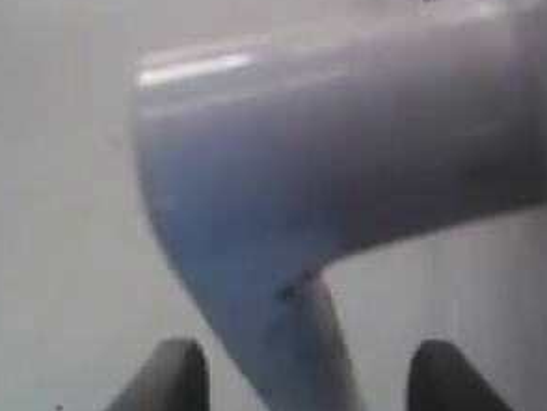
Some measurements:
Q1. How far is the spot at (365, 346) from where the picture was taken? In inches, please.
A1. 12.4 in

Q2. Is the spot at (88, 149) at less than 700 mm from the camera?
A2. yep

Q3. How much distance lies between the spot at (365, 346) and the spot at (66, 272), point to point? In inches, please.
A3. 4.6 in

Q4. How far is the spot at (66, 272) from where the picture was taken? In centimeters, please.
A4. 35.0 cm

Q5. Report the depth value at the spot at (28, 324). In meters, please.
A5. 0.342 m

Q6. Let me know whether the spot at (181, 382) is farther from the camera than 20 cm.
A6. nope

